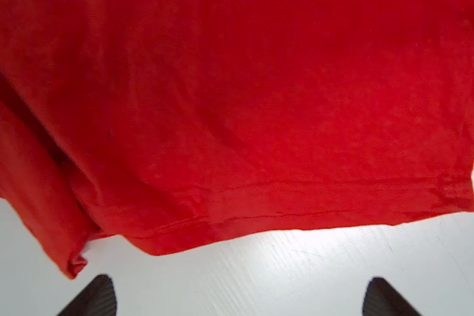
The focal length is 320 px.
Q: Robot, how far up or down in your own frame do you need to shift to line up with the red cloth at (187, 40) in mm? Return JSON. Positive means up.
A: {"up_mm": 40}
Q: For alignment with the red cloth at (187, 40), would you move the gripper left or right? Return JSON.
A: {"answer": "left"}
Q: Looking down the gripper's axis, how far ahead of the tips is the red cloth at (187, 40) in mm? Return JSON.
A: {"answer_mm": 133}
